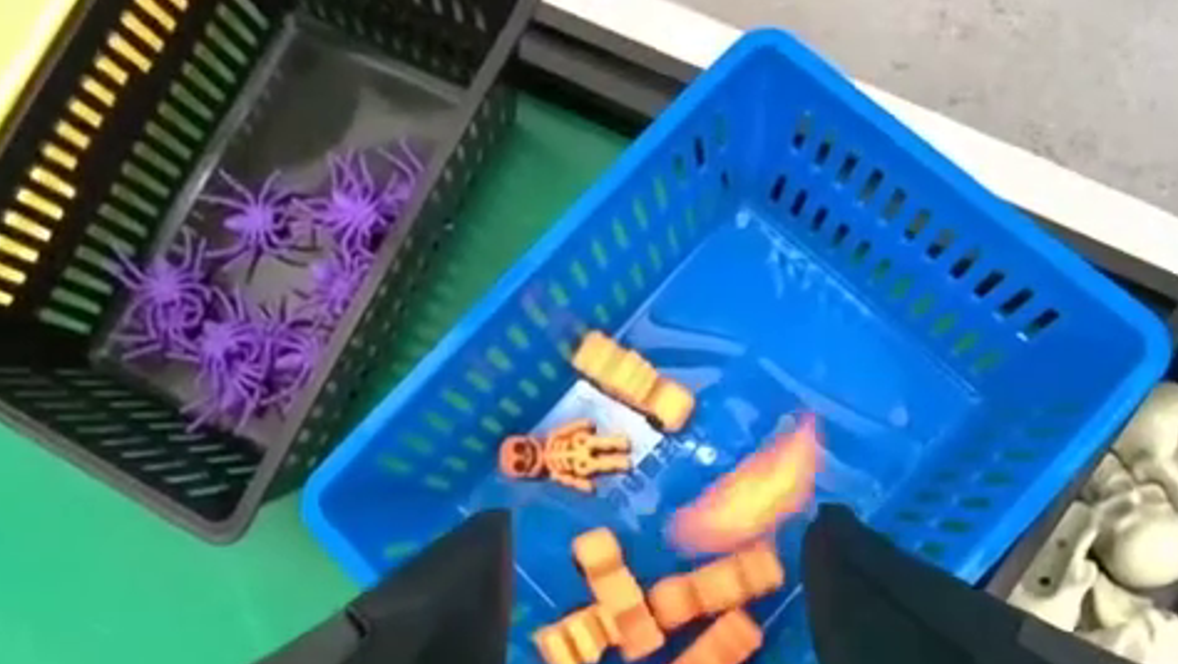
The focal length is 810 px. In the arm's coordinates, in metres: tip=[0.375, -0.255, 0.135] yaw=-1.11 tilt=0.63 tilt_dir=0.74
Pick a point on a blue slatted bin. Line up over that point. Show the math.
Blue slatted bin: pixel (975, 391)
Where the gripper would land: (700, 576)
Offset right in the picture ≈ 0.074 m
Offset up in the picture ≈ 0.048 m
Picture right, in the arm's axes = (cos(yaw), sin(yaw)) = (cos(-1.11), sin(-1.11)) = (0.445, -0.896)
Picture up, in the arm's axes = (-sin(yaw), cos(yaw)) = (0.896, 0.445)
Move = offset right × picture right + offset up × picture up = 0.074 × (0.445, -0.896) + 0.048 × (0.896, 0.445) = (0.076, -0.045) m
Goal = tip + move = (0.375, -0.255) + (0.076, -0.045) = (0.451, -0.300) m
Distance to move = √(0.076² + (-0.045)²) = 0.088 m
Already lined up (within 0.02 m)? 0.088 ≥ 0.02, so no
